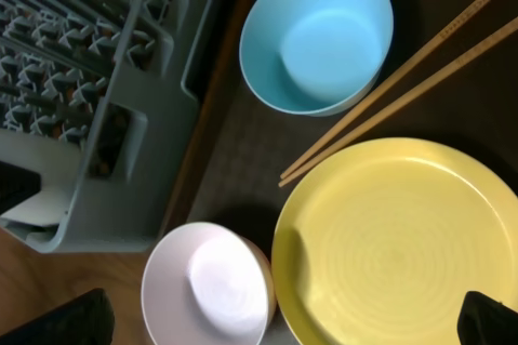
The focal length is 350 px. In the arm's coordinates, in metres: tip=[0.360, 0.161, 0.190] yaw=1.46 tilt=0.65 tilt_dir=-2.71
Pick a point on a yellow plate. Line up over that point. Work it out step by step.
Yellow plate: at (406, 231)
Spot straight below the gripper: (373, 265)
Offset right in the image ~ 0.025 m
Offset up in the image ~ 0.027 m
Image right, in the arm's axes = (cos(yaw), sin(yaw)) = (cos(1.46), sin(1.46)) = (0.111, 0.994)
Image up, in the arm's axes = (-sin(yaw), cos(yaw)) = (-0.994, 0.111)
Move = offset right * image right + offset up * image up = 0.025 * (0.111, 0.994) + 0.027 * (-0.994, 0.111) = (-0.024, 0.028) m
New position = tip + move = (0.360, 0.161) + (-0.024, 0.028) = (0.336, 0.189) m
Length of the move = sqrt((-0.024)**2 + 0.028**2) = 0.037 m
Lined up before moving (within 0.02 m)? 0.037 >= 0.02, so no
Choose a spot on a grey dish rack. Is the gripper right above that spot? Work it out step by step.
Grey dish rack: at (93, 54)
Spot straight below the gripper: (373, 265)
Offset right in the image ~ -0.296 m
Offset up in the image ~ 0.223 m
Image right, in the arm's axes = (cos(yaw), sin(yaw)) = (cos(1.46), sin(1.46)) = (0.111, 0.994)
Image up, in the arm's axes = (-sin(yaw), cos(yaw)) = (-0.994, 0.111)
Move = offset right * image right + offset up * image up = -0.296 * (0.111, 0.994) + 0.223 * (-0.994, 0.111) = (-0.255, -0.269) m
New position = tip + move = (0.360, 0.161) + (-0.255, -0.269) = (0.105, -0.108) m
Length of the move = sqrt((-0.255)**2 + (-0.269)**2) = 0.371 m
Lined up (within 0.02 m)? 0.371 >= 0.02, so no
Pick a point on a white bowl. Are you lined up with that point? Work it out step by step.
White bowl: at (209, 292)
Spot straight below the gripper: (373, 265)
Offset right in the image ~ -0.149 m
Offset up in the image ~ -0.030 m
Image right, in the arm's axes = (cos(yaw), sin(yaw)) = (cos(1.46), sin(1.46)) = (0.111, 0.994)
Image up, in the arm's axes = (-sin(yaw), cos(yaw)) = (-0.994, 0.111)
Move = offset right * image right + offset up * image up = -0.149 * (0.111, 0.994) + (-0.030) * (-0.994, 0.111) = (0.013, -0.151) m
New position = tip + move = (0.360, 0.161) + (0.013, -0.151) = (0.373, 0.010) m
Length of the move = sqrt(0.013**2 + (-0.151)**2) = 0.152 m
Lined up (within 0.02 m)? 0.152 >= 0.02, so no
